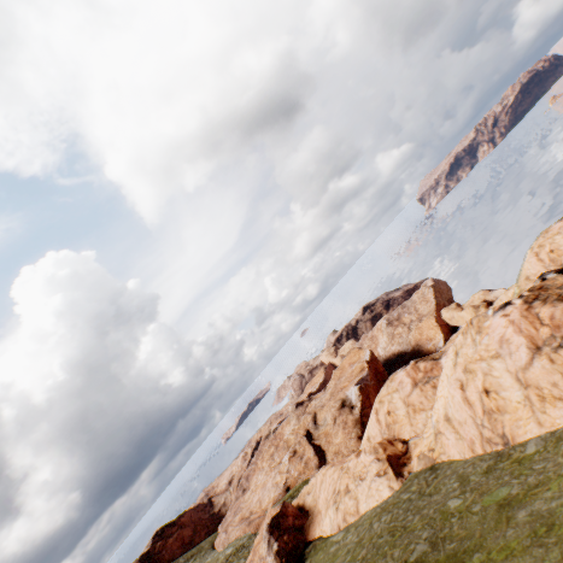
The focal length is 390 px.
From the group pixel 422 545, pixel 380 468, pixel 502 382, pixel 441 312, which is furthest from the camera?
pixel 441 312

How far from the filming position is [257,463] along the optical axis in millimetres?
75146

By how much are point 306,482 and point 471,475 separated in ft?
106

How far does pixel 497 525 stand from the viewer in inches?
616

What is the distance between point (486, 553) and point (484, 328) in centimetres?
1322

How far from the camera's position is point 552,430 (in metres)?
19.3

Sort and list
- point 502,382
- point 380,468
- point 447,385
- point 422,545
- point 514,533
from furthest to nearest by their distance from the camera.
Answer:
point 380,468 → point 447,385 → point 502,382 → point 422,545 → point 514,533

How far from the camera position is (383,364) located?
3172 inches

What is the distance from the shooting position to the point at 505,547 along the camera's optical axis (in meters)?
14.1

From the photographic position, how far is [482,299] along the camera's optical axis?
6388cm

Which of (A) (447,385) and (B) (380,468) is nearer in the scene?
(A) (447,385)

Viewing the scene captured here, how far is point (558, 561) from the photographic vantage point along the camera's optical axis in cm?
1181

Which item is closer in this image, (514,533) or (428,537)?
(514,533)

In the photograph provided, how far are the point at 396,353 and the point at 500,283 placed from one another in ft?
75.9

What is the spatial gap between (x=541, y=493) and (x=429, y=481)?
916 cm

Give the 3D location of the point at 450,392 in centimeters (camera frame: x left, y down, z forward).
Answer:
(-1072, 706, 2482)

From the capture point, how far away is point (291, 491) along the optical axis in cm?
5072

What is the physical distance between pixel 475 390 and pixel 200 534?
230 feet

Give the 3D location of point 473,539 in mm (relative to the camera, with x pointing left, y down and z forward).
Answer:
(-7699, 10376, 15798)

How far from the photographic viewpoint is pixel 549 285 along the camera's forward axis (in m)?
23.1

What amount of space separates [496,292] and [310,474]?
40.8m

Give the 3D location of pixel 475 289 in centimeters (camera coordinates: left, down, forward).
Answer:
(-3971, 178, 7979)

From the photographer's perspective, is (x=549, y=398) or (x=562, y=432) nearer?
(x=562, y=432)
